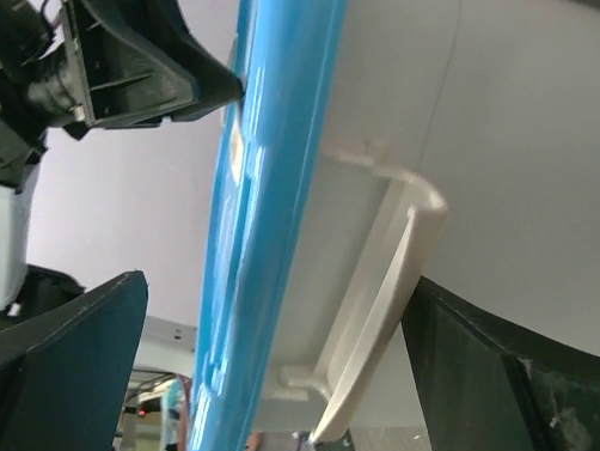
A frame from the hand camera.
Q: What distance separates pixel <220, 42> from the camera? Answer in millimeters.
A: 777
Q: Find the distance between pixel <504, 389> and pixel <182, 2>. Answer in millimeters.
A: 801
Q: Along the viewing direction, how far away is pixel <148, 132>? Answer in millimeters.
A: 811
Q: Which one is closer up, pixel <182, 2> or pixel <44, 50>?
A: pixel <44, 50>
Q: Give the depth of pixel <504, 389> relative to the camera. Answer in millimeters.
A: 81
Q: Measure pixel <44, 50> to pixel <148, 132>, straight line. Answer in millimeters.
A: 460
Q: For this image, determine the depth of pixel <128, 251>. Answer in millimeters.
A: 894
Q: camera to pixel <567, 180> distance pls
Answer in millimeters.
A: 167
